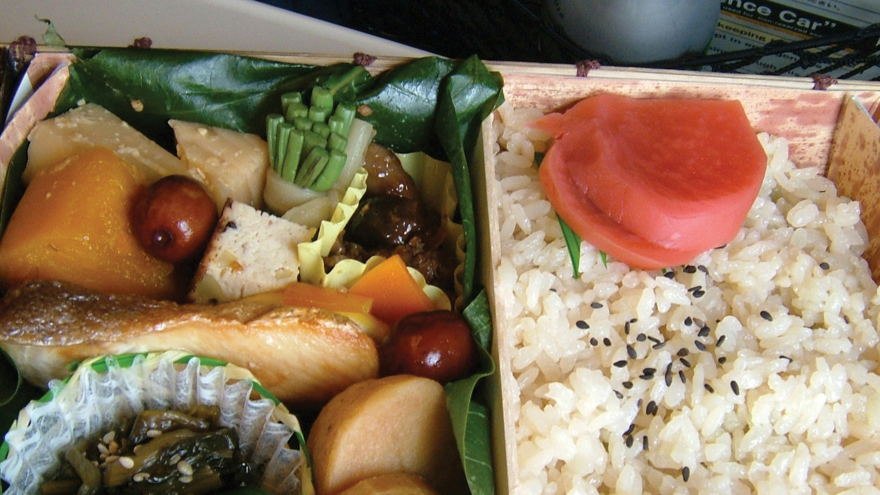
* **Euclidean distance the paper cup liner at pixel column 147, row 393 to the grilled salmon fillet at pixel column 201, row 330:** 0.7 inches.
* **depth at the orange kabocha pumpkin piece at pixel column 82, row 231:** 10.1 inches.
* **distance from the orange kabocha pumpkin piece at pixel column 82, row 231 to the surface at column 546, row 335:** 3.8 inches.
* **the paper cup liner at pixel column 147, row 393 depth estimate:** 9.9 inches.
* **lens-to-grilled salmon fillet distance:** 9.6 inches.
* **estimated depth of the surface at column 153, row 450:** 9.6 inches.
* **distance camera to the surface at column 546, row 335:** 10.6 inches.
